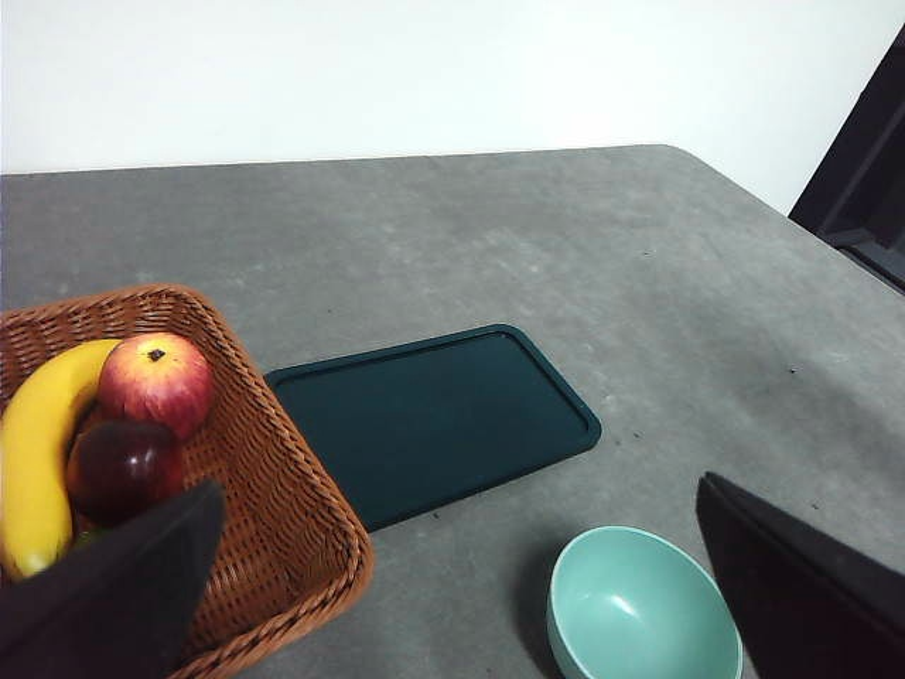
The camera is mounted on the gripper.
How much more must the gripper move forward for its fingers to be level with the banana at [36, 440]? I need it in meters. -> 0.232 meters.
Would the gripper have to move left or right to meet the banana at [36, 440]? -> Left.
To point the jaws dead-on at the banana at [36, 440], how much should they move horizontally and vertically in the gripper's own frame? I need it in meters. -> Left by 0.254 meters, then down by 0.119 meters.
